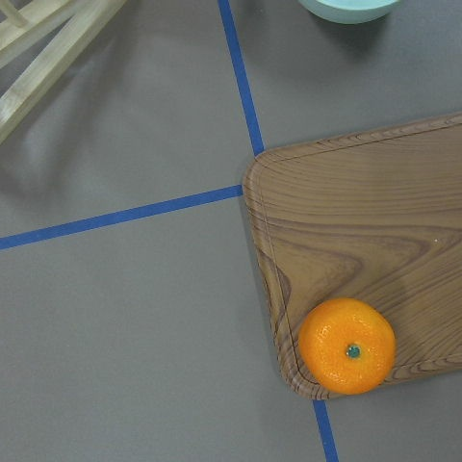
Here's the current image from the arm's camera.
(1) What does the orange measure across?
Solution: Approximately 2.8 inches.
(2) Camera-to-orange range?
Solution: Approximately 12.8 inches.
